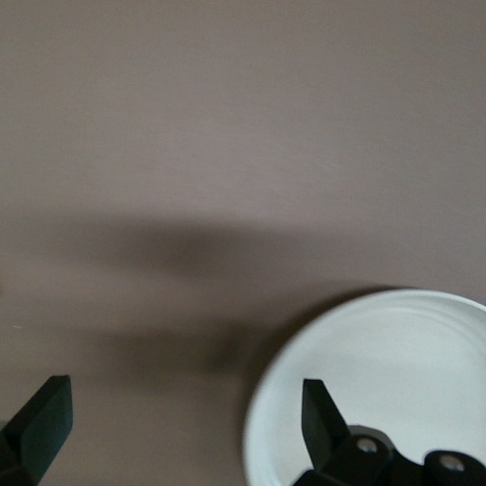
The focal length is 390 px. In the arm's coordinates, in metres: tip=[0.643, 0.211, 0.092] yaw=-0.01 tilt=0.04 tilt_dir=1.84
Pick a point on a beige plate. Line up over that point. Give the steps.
Beige plate: at (435, 353)
Where the gripper would land: (200, 323)
Error right in the image ~ 0.156 m
Error up in the image ~ -0.022 m
Image right, in the arm's axes = (cos(yaw), sin(yaw)) = (cos(-0.01), sin(-0.01)) = (1.000, -0.010)
Image up, in the arm's axes = (-sin(yaw), cos(yaw)) = (0.010, 1.000)
Move = error right * image right + error up * image up = 0.156 * (1.000, -0.010) + (-0.022) * (0.010, 1.000) = (0.156, -0.024) m
Target = tip + move = (0.643, 0.211) + (0.156, -0.024) = (0.799, 0.187) m
Length of the move = sqrt(0.156**2 + (-0.024)**2) = 0.158 m
Lined up before moving (within 0.02 m)? 0.158 >= 0.02, so no
